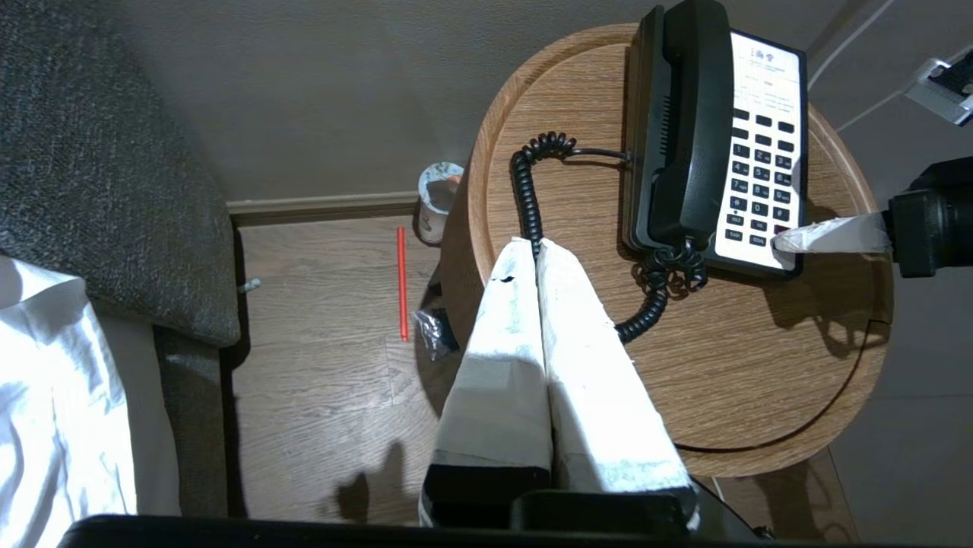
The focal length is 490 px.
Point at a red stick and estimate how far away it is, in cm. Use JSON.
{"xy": [400, 234], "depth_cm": 101.7}
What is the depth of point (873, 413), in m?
0.94
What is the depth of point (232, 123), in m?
0.64
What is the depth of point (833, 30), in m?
0.65
